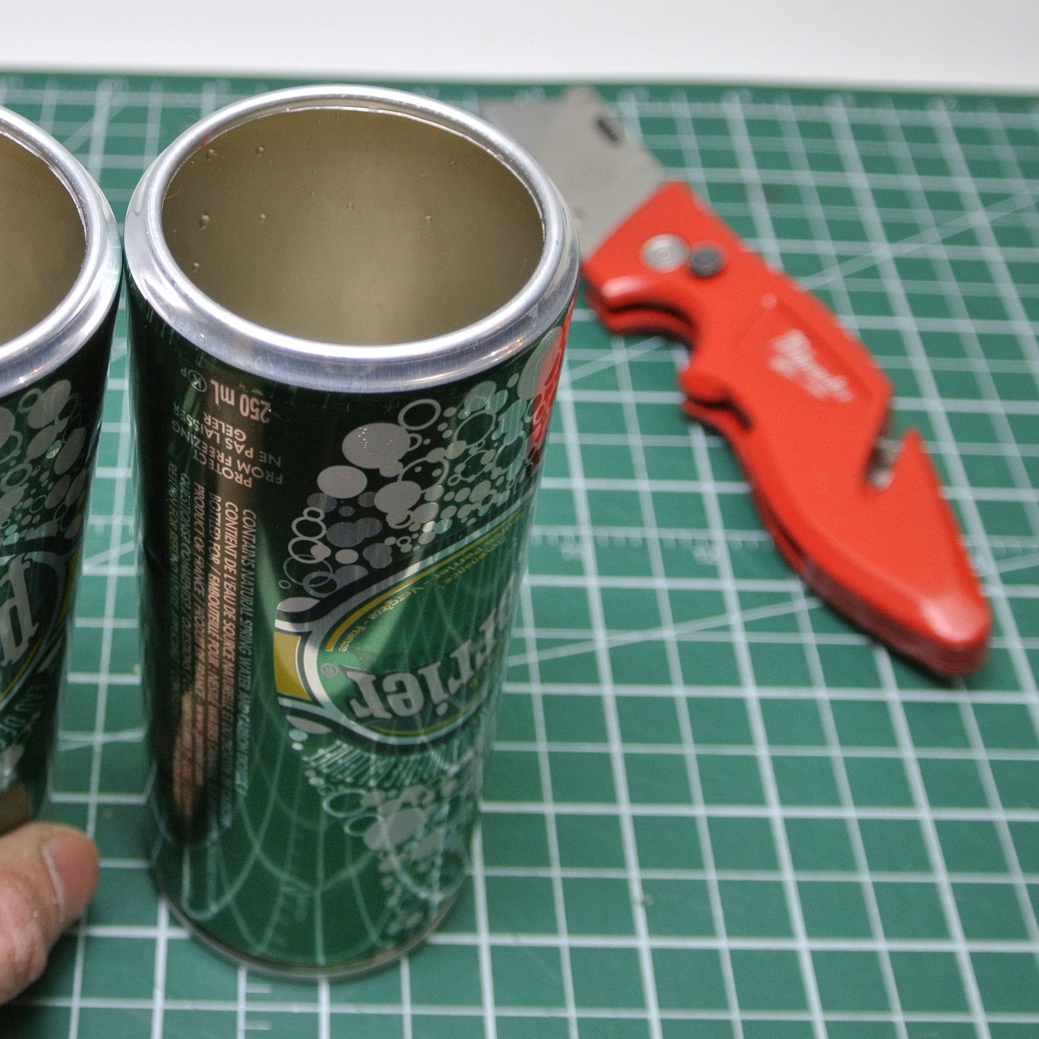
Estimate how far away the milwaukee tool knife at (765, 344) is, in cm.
41.1
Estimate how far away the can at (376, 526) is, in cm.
28.4
